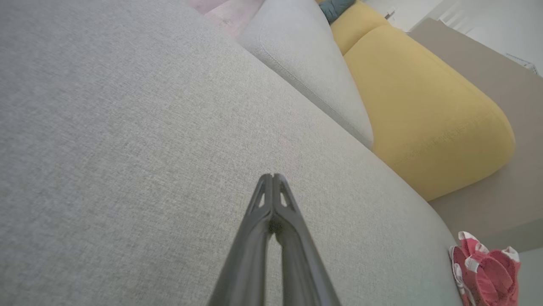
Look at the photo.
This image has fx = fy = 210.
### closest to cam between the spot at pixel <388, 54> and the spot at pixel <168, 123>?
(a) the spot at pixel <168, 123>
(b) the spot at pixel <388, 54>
(a)

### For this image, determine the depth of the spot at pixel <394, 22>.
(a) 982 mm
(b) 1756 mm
(b)

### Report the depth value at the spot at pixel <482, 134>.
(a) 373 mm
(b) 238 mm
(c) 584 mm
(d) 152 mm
(c)

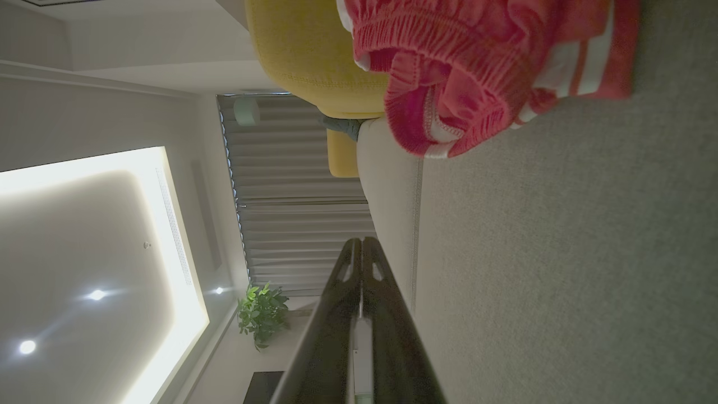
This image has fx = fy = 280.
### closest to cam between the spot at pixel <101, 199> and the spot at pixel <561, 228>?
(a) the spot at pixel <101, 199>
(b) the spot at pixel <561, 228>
(b)

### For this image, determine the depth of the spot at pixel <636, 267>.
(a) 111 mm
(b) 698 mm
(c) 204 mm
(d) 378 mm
(a)

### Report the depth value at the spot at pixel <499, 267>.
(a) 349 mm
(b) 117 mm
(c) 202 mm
(c)

